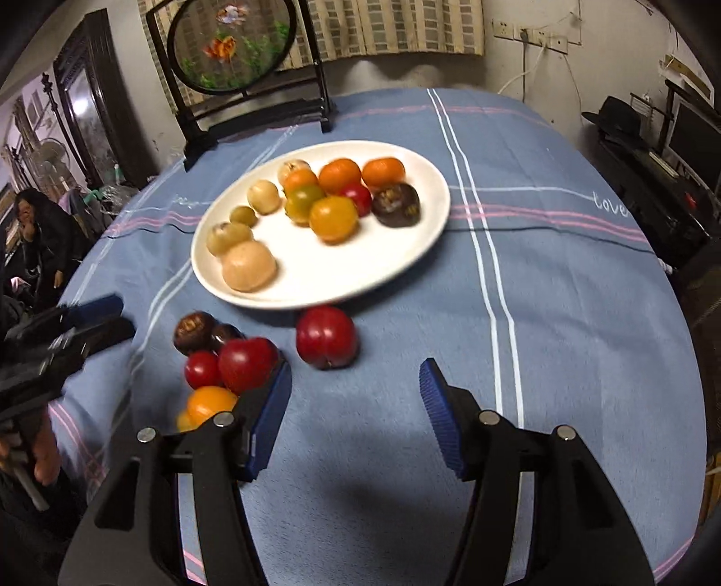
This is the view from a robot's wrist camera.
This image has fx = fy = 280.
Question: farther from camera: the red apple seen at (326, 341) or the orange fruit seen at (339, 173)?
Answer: The orange fruit, I'd say.

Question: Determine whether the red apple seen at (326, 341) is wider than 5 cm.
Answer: No.

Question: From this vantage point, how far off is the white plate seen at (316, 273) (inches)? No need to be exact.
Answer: Around 9 in.

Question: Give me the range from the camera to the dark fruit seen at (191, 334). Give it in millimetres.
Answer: 190 mm or so.

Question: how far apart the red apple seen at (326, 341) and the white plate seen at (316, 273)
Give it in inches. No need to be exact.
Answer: Around 3 in.

